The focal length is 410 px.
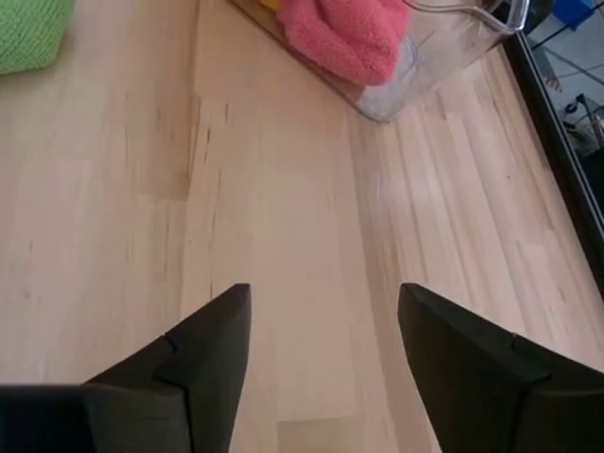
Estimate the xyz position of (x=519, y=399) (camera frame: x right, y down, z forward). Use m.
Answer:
(0.032, 0.026, 0.061)

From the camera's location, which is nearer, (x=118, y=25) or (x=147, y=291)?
(x=147, y=291)

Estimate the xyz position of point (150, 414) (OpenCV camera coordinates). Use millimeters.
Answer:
(-17, 22, 46)

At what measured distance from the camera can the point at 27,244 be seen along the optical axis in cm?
16.4

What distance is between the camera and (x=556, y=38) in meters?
3.238

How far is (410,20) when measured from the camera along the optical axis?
0.912 feet

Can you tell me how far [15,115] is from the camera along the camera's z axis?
0.183 metres

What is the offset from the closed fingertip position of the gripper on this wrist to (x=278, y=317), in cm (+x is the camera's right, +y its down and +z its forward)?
(-2.0, 2.7, 9.8)

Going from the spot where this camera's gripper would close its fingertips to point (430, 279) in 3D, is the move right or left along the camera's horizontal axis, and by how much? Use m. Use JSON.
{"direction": "right", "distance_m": 0.079}

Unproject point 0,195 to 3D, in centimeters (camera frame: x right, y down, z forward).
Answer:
(-12.6, -1.3, 16.6)

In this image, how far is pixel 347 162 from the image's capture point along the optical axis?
28.2 centimetres

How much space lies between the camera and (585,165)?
1903mm

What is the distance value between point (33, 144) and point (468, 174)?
12.53 inches

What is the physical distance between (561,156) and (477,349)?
45.2 centimetres

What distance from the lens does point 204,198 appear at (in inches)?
8.44

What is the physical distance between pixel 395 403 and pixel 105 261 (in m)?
0.166

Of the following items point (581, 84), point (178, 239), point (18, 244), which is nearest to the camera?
point (18, 244)

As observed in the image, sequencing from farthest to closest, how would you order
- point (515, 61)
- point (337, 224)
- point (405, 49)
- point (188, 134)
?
point (515, 61)
point (405, 49)
point (337, 224)
point (188, 134)

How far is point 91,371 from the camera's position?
0.515 ft

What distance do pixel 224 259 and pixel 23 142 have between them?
10.5cm

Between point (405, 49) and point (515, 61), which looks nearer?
point (405, 49)

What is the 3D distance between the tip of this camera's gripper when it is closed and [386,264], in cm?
15.8

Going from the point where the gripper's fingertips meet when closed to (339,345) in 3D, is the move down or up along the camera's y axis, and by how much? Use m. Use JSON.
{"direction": "down", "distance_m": 0.044}

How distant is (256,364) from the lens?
7.52 inches

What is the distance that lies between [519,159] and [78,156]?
0.396 m
